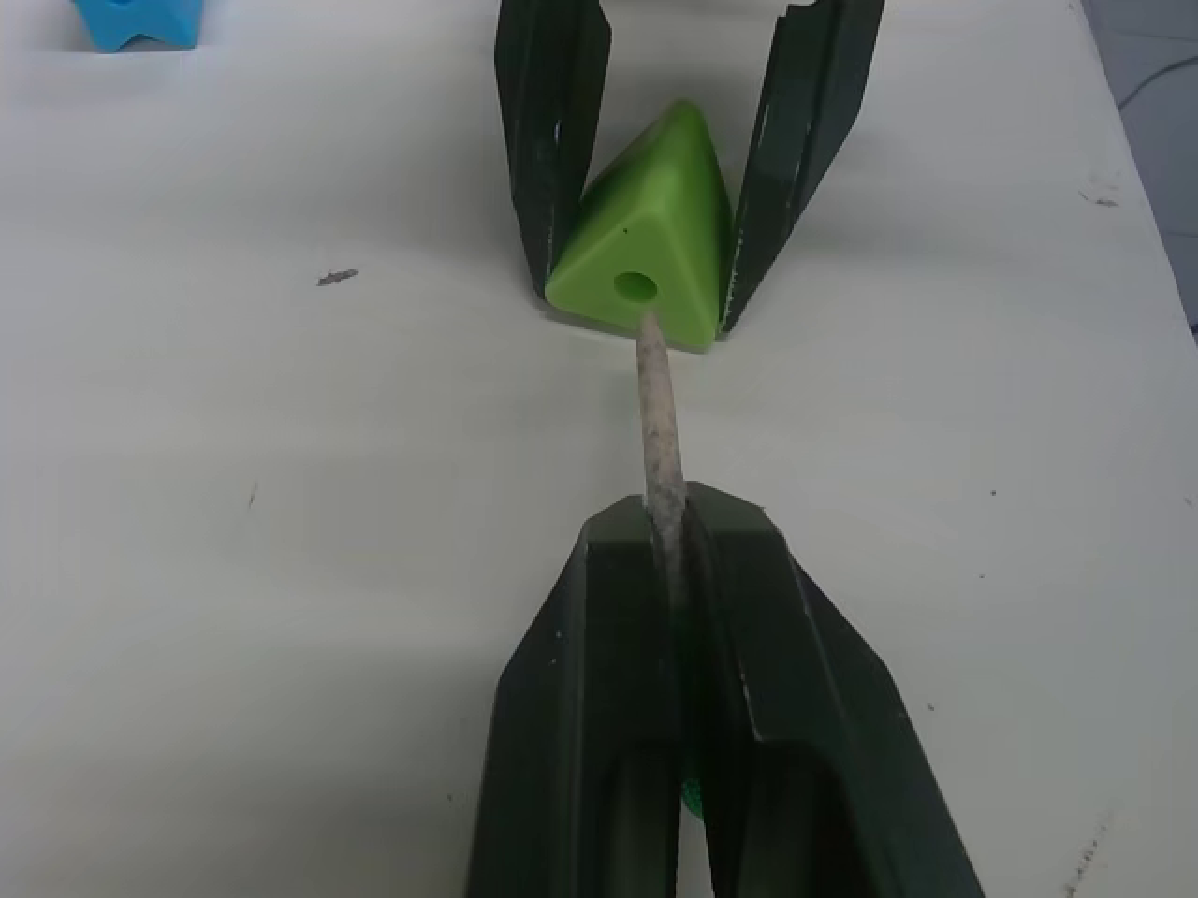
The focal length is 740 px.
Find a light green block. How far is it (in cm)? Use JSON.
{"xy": [646, 247], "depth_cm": 11.9}
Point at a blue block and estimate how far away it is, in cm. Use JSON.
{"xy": [163, 28], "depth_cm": 16.6}
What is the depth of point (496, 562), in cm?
11.4
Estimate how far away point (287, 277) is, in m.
0.14
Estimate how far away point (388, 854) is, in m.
0.10
